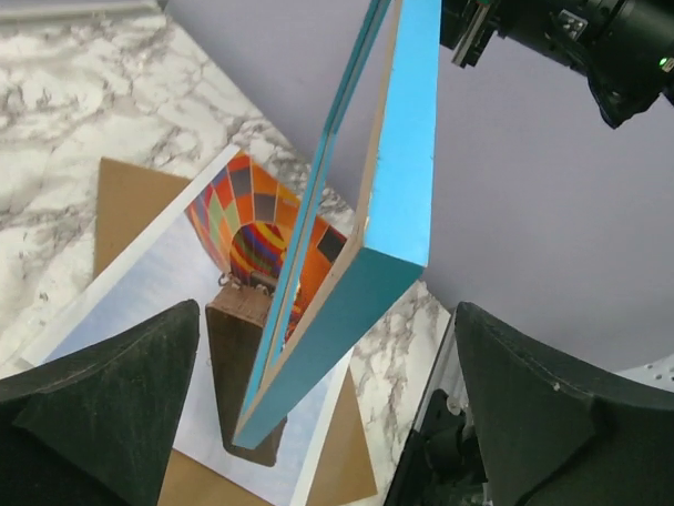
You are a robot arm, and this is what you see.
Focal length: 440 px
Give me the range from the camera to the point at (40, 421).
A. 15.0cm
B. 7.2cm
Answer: B.
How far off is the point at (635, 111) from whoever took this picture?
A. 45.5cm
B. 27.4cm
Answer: B.
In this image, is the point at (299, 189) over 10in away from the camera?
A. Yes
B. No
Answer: A.
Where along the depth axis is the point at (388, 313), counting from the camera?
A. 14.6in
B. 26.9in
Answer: B.
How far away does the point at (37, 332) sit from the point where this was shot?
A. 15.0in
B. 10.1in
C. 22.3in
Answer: A.
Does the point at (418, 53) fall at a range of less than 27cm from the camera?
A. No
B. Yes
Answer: B.
